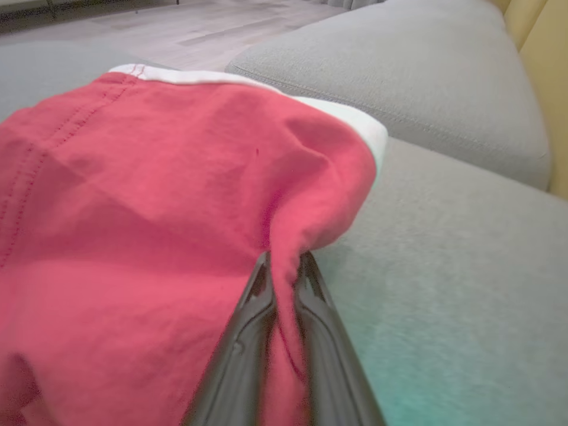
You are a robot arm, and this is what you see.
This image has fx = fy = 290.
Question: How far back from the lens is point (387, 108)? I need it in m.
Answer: 0.436 m

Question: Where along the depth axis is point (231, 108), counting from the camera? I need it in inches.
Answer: 4.5 in

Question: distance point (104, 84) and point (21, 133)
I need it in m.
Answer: 0.043 m

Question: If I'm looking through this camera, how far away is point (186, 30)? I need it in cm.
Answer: 194.7 cm

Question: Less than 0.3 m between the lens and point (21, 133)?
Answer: yes

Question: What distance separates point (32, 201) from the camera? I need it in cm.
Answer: 10.6 cm

